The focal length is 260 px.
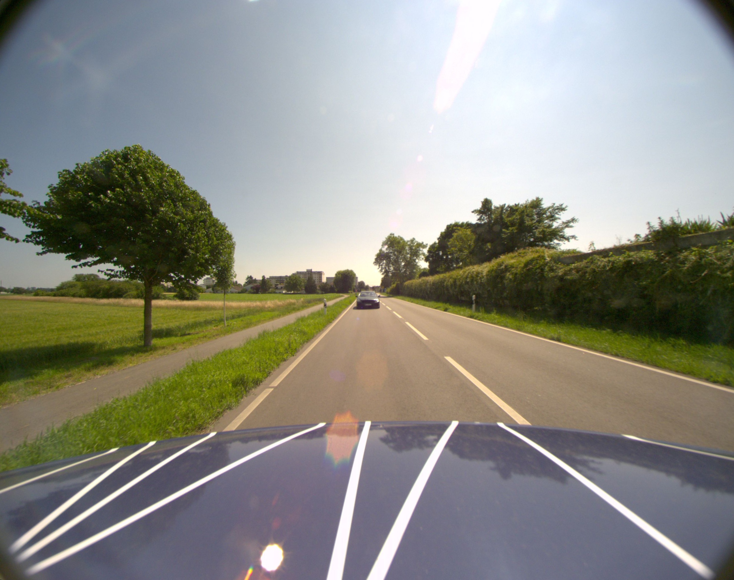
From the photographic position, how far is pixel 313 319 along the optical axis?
43.2ft

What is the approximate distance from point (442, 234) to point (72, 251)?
1576 inches

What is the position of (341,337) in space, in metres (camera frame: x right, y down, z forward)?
(-0.97, 1.58, 9.16)

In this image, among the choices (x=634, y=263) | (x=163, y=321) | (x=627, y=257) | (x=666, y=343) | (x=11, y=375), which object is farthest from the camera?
(x=163, y=321)

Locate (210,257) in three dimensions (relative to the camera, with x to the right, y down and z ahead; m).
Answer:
(-7.30, -1.62, 11.93)

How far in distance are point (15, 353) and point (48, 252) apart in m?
4.35

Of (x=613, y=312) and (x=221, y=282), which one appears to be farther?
(x=221, y=282)

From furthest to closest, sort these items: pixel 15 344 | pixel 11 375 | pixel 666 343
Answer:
pixel 15 344 > pixel 11 375 > pixel 666 343

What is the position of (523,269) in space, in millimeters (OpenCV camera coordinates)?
(7172, -1098, 11928)

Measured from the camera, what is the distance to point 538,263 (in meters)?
11.4

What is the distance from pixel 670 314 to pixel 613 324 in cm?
170

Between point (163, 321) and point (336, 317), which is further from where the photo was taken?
point (163, 321)

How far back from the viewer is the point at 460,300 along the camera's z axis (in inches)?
860

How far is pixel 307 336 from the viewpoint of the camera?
8.53m

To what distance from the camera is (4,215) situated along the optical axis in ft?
17.9

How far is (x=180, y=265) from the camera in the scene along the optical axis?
32.9 feet

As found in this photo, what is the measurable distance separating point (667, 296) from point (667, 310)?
0.42 meters

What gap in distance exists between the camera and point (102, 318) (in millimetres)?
24712

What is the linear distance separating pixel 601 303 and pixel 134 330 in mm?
22427

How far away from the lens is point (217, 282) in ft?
56.4

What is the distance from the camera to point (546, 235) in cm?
2237

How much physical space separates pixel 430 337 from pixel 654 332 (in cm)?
580
